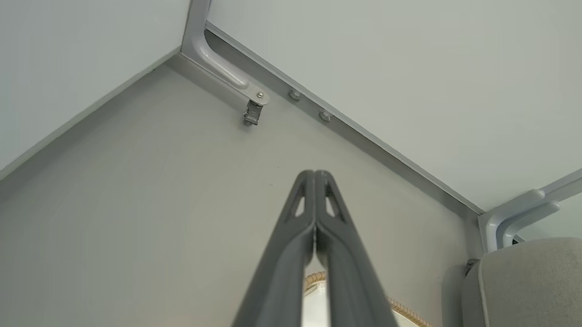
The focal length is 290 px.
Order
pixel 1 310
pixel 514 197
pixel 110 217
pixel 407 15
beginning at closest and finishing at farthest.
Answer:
pixel 1 310
pixel 110 217
pixel 407 15
pixel 514 197

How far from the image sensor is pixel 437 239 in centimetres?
75.6

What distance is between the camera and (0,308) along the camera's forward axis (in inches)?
12.41

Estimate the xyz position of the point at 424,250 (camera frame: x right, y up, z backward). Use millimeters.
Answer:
(332, -217, -705)

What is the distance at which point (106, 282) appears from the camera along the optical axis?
14.82 inches

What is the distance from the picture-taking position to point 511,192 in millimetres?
760

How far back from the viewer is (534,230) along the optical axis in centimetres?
80.1

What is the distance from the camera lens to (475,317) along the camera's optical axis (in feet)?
1.85

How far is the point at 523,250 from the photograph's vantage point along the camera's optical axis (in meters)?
0.54

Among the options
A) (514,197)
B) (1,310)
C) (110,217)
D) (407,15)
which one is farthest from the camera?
(514,197)

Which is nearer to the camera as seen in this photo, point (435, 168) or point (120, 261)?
point (120, 261)

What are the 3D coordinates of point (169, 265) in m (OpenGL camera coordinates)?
(-0.169, -0.145, -0.420)

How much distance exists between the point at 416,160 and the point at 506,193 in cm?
26.6

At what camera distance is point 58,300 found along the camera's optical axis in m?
0.34

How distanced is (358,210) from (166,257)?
408mm

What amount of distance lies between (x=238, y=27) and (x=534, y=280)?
77.8cm

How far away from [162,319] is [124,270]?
8.1 centimetres

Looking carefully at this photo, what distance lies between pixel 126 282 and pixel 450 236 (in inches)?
30.63

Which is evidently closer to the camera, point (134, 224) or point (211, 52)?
point (134, 224)

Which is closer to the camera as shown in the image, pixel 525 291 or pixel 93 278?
pixel 93 278

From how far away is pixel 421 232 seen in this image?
2.408 feet

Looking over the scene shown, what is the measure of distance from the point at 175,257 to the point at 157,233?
4.4 centimetres

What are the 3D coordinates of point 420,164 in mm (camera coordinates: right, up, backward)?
(362, -3, -793)
